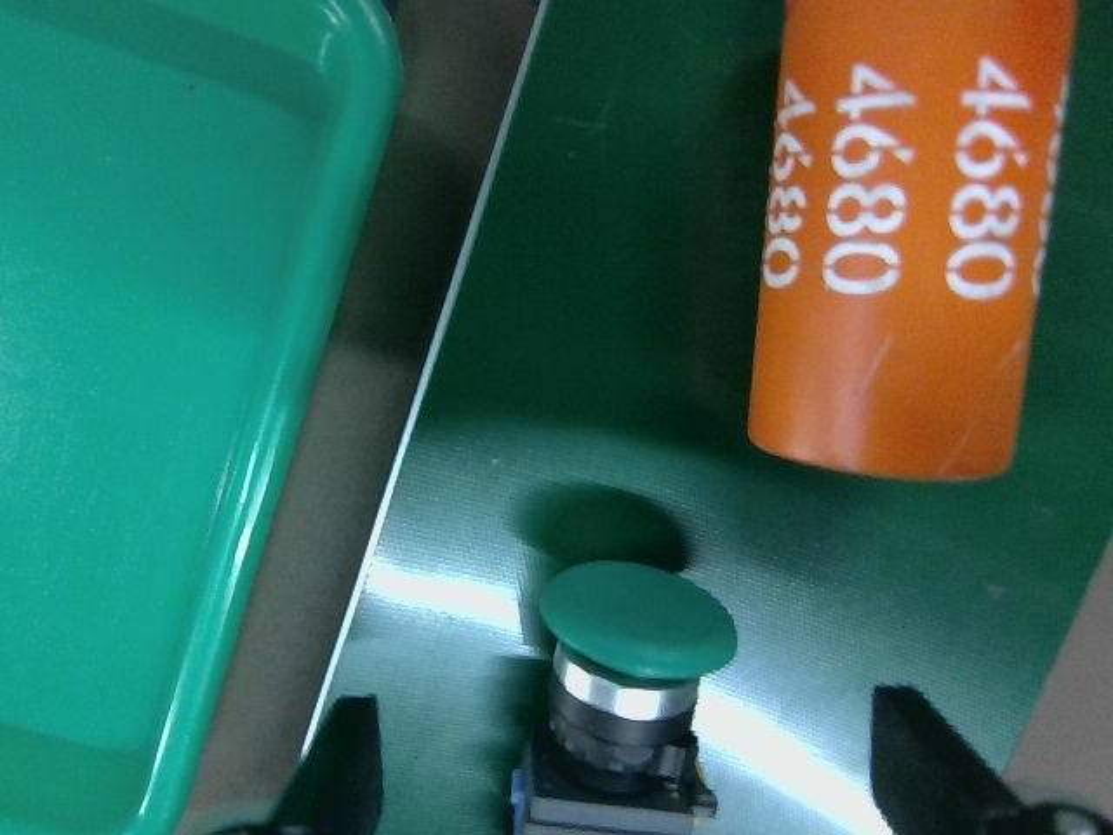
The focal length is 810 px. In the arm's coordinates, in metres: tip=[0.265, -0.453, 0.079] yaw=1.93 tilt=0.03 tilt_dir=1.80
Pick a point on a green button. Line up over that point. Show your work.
Green button: at (644, 621)
Spot straight below the gripper: (619, 708)
Offset right in the image ≈ 0.005 m
Offset up in the image ≈ 0.021 m
Image right, in the arm's axes = (cos(yaw), sin(yaw)) = (cos(1.93), sin(1.93)) = (-0.352, 0.936)
Image up, in the arm's axes = (-sin(yaw), cos(yaw)) = (-0.936, -0.352)
Move = offset right * image right + offset up * image up = 0.005 * (-0.352, 0.936) + 0.021 * (-0.936, -0.352) = (-0.021, -0.003) m
New position = tip + move = (0.265, -0.453) + (-0.021, -0.003) = (0.244, -0.456) m
Length of the move = sqrt((-0.021)^2 + (-0.003)^2) = 0.021 m
Already lined up (within 0.02 m)? 0.021 >= 0.02, so no
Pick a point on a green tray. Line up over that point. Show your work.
Green tray: at (192, 143)
Spot straight below the gripper: (619, 708)
Offset right in the image ≈ -0.105 m
Offset up in the image ≈ 0.126 m
Image right, in the arm's axes = (cos(yaw), sin(yaw)) = (cos(1.93), sin(1.93)) = (-0.352, 0.936)
Image up, in the arm's axes = (-sin(yaw), cos(yaw)) = (-0.936, -0.352)
Move = offset right * image right + offset up * image up = -0.105 * (-0.352, 0.936) + 0.126 * (-0.936, -0.352) = (-0.081, -0.143) m
New position = tip + move = (0.265, -0.453) + (-0.081, -0.143) = (0.184, -0.596) m
Length of the move = sqrt((-0.081)^2 + (-0.143)^2) = 0.164 m
Already lined up (within 0.02 m)? 0.164 >= 0.02, so no
